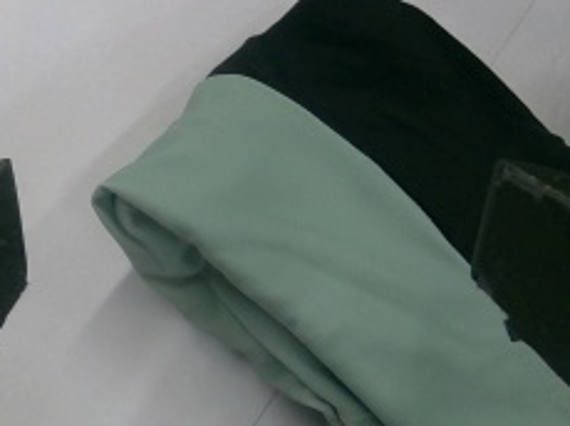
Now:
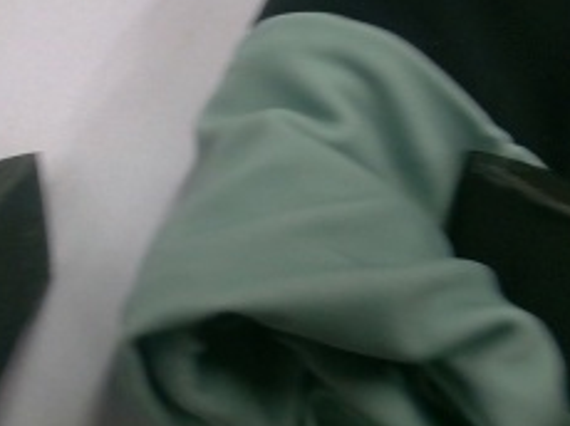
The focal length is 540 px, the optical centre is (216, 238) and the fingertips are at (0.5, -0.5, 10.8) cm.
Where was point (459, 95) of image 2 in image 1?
[327, 129]
